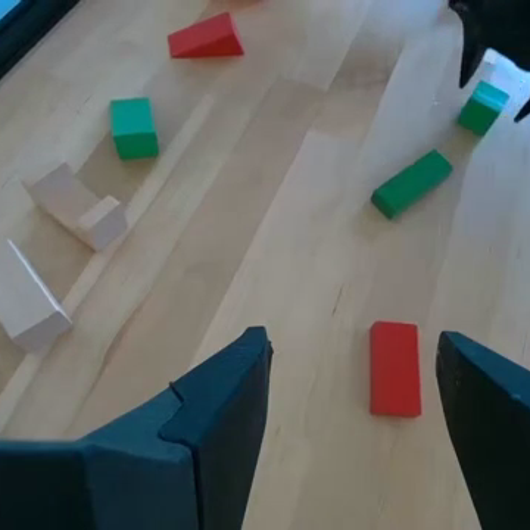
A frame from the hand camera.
**Question:** Looking through the gripper camera, what's the vertical distance between the gripper's aim line and the small green cube near (x=482, y=109)?
**Answer:** up 46 millimeters

**Question:** Lateral shift needed to align the end effector with the long green block near (x=427, y=174)?
**Answer:** right 85 millimeters

**Question:** Estimate how much forward motion is left before the fingertips draw level with the red block near (x=393, y=337).
**Answer:** 197 millimeters

